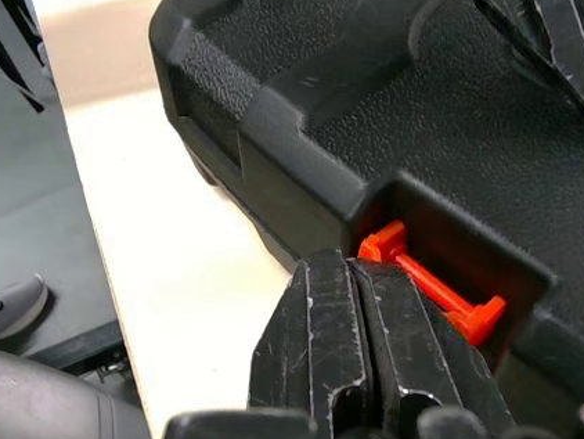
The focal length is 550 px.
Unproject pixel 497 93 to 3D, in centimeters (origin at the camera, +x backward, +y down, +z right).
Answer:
(-12.5, -2.8, 4.7)

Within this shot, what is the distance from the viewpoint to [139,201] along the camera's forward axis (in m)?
0.203

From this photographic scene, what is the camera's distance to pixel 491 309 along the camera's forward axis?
10.3cm

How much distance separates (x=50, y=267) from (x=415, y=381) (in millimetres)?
1208

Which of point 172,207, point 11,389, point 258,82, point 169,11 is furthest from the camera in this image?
point 11,389

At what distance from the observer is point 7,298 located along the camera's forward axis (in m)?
1.072

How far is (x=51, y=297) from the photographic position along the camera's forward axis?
1105mm

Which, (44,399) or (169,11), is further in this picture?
(44,399)

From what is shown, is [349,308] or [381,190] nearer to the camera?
[349,308]

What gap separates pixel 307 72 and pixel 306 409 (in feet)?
0.309

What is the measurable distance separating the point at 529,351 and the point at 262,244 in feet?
0.343

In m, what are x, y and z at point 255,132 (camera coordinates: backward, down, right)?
(-0.133, -0.021, -0.009)

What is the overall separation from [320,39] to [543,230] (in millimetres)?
74

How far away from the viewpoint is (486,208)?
0.107 metres

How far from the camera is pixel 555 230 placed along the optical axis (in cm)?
10.2

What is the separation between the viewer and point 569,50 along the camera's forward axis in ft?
0.372

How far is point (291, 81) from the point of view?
0.439 feet
